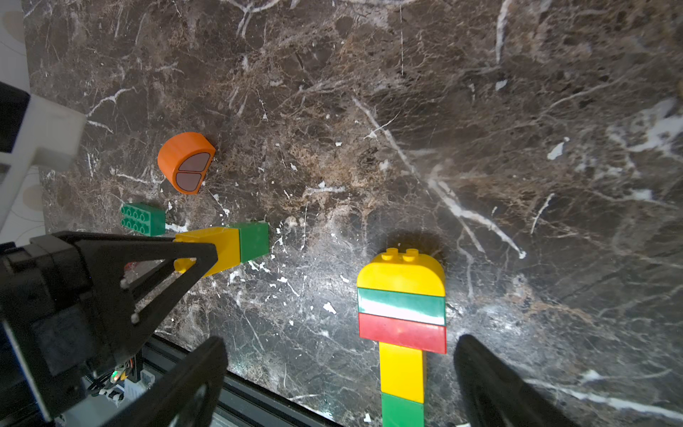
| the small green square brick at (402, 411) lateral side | right |
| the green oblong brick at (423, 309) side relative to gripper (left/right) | right |
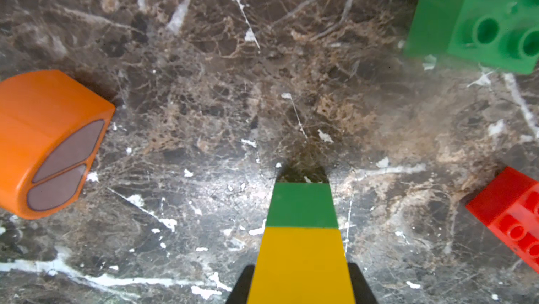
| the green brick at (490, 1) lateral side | right |
